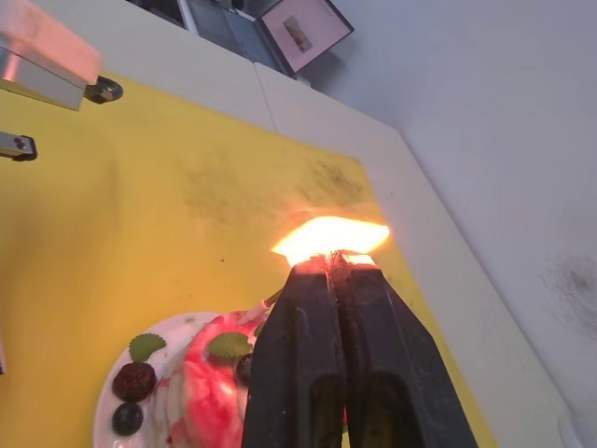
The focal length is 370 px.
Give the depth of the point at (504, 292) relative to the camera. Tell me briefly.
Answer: The estimated depth of the point at (504, 292) from the camera is 61.0 centimeters.
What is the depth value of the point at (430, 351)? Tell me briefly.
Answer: In this image, the depth of the point at (430, 351) is roughly 6.6 centimeters.
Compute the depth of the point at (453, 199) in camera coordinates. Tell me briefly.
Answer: The camera sees the point at (453, 199) at a depth of 71.6 centimeters.
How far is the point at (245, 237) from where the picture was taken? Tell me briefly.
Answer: In this image, the depth of the point at (245, 237) is roughly 32.5 centimeters.
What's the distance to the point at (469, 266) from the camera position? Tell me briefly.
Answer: The point at (469, 266) sits 60.6 centimeters from the camera.
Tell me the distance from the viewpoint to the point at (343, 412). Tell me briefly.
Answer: The camera is separated from the point at (343, 412) by 6.2 centimeters.
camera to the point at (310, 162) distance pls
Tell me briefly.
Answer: The camera sees the point at (310, 162) at a depth of 47.9 centimeters.
